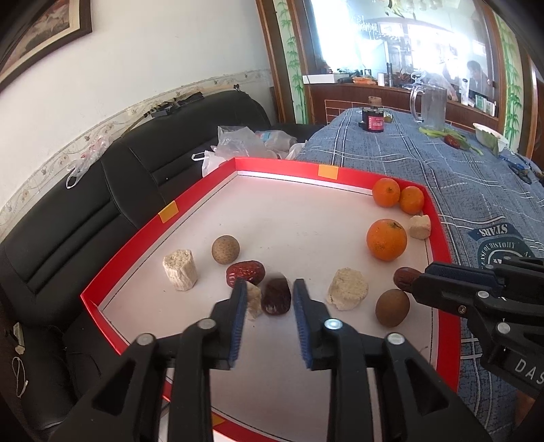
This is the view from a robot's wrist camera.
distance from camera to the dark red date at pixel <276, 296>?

12.4 centimeters

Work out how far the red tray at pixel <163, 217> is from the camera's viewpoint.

19.5 centimeters

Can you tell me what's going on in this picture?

My black gripper is reaching into a white tray with a red rim that holds small orange, brown, dark red and pale items, next to a table with a blue patterned cloth and a black sofa.

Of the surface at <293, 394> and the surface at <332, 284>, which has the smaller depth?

the surface at <293, 394>

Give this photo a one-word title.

Sorting

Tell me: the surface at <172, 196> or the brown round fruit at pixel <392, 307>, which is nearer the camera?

the brown round fruit at pixel <392, 307>

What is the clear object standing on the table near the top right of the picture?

A glass mug or pitcher

